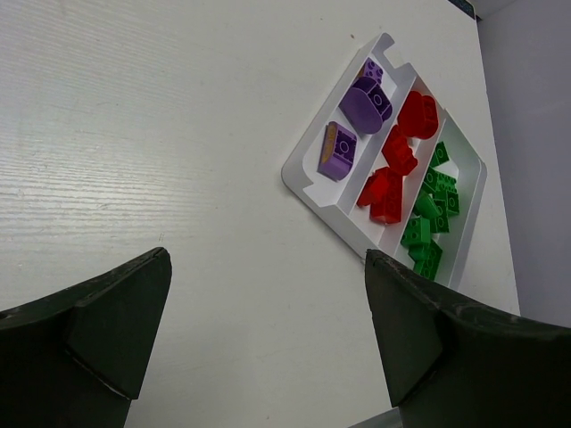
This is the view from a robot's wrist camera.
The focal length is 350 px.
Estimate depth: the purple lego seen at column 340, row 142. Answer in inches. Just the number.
15.5
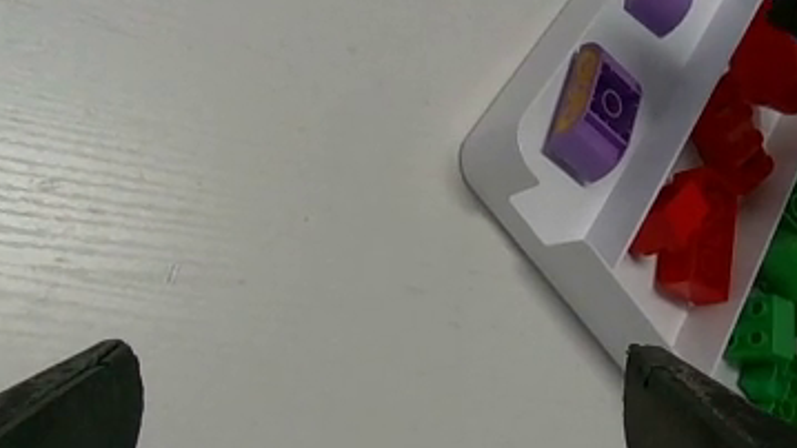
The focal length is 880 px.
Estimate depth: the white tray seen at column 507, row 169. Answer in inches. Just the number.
14.1
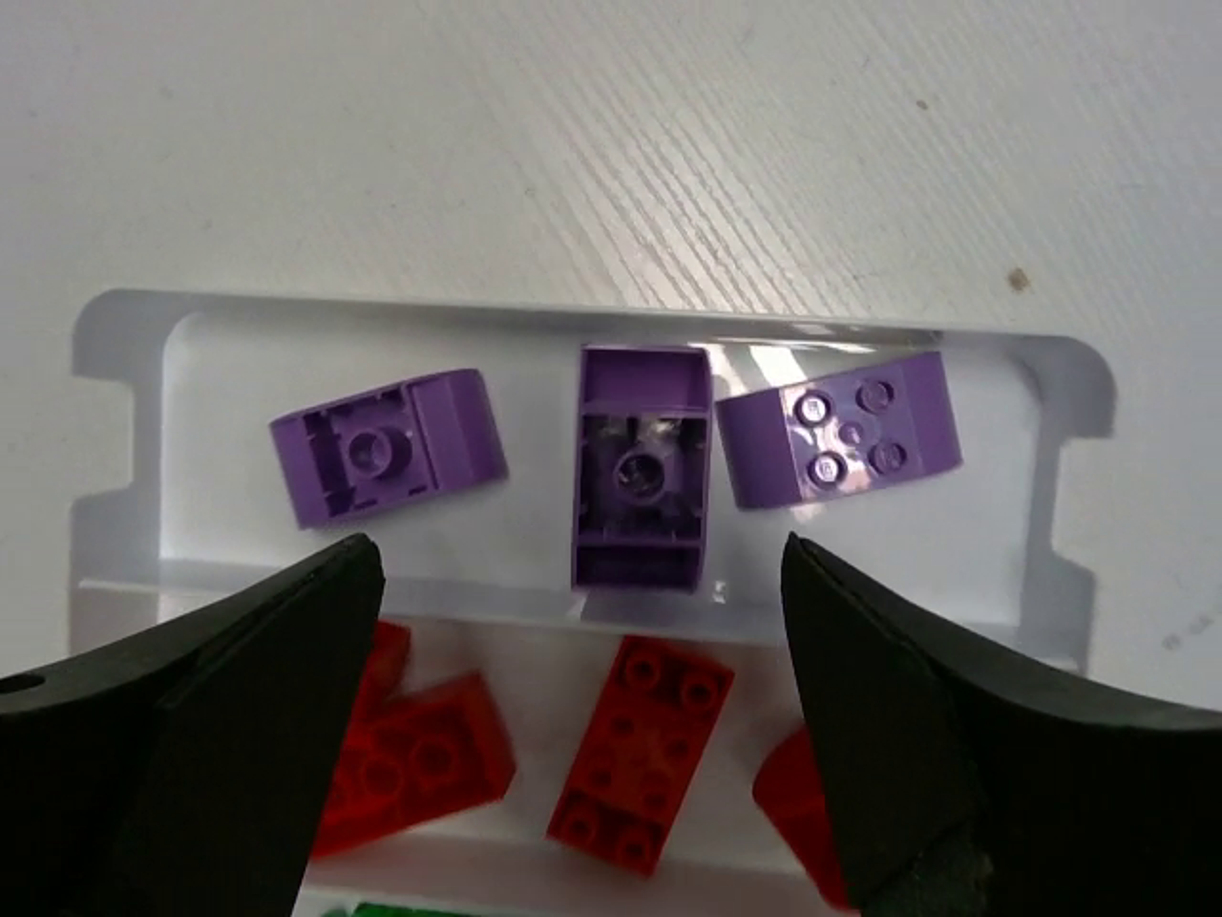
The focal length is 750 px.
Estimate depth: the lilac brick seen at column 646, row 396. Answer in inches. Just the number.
7.1
